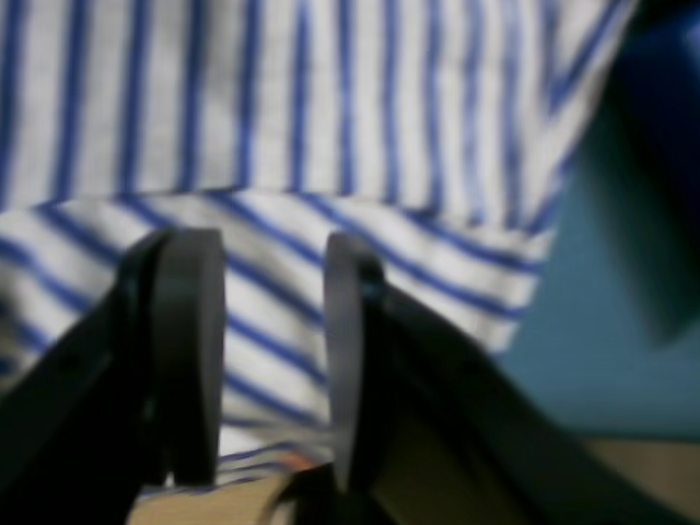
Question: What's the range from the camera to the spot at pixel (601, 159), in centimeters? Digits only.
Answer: 27.7

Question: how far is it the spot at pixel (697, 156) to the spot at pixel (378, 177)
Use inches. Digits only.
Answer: 5.5

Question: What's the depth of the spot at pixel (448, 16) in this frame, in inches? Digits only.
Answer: 9.2

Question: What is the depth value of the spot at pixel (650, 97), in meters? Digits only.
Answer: 0.266

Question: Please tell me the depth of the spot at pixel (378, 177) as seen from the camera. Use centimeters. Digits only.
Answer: 21.8

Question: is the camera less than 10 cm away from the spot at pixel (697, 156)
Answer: nope

